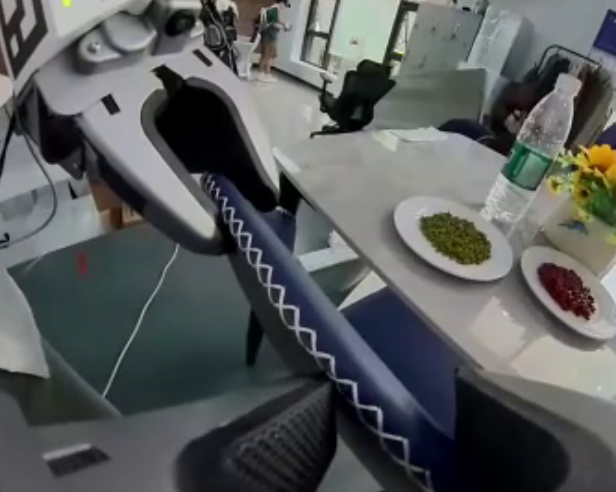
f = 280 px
The photo places the surface at column 581, row 124 at a depth of 1.63 m.
The estimated depth of the surface at column 576, row 363 from the camera is 0.18 m.
The surface at column 378, row 454 and the surface at column 559, row 39 are 3.74 m apart.
In camera coordinates, the surface at column 559, row 39 has a depth of 1.70 m.
As the crow flies, the surface at column 535, row 67 to the surface at column 581, row 124 is 0.84 m.
